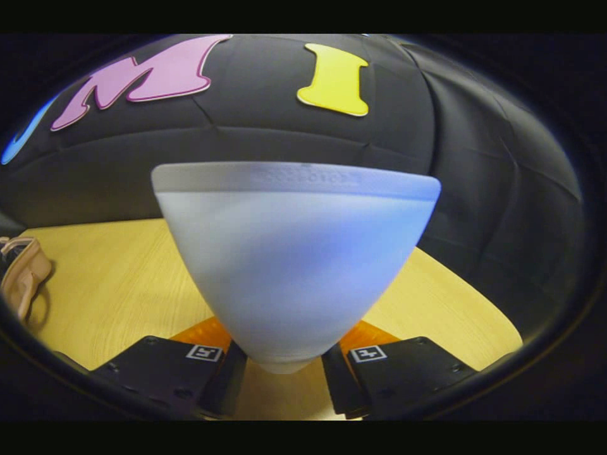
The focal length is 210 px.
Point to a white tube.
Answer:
(289, 266)

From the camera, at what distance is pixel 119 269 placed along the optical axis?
17.0cm

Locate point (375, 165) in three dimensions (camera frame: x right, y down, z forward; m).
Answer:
(0.184, -0.176, 0.459)

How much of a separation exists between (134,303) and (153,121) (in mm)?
316

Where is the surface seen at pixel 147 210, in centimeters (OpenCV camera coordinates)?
(-31.2, -4.2, 30.9)

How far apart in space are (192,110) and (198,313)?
338 millimetres

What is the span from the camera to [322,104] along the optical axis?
12.52 inches

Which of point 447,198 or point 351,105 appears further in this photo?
point 447,198

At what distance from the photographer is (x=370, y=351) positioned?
0.072 m

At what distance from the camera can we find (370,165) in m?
0.451

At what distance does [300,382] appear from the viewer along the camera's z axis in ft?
0.340

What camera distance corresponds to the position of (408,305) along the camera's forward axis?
7.57 inches

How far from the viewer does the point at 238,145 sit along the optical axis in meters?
0.312

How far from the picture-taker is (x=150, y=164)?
0.260 metres

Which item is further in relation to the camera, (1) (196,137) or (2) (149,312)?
(1) (196,137)

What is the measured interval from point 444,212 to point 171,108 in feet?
2.677

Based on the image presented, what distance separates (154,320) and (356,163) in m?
0.486

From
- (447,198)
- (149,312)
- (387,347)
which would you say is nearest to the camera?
(387,347)
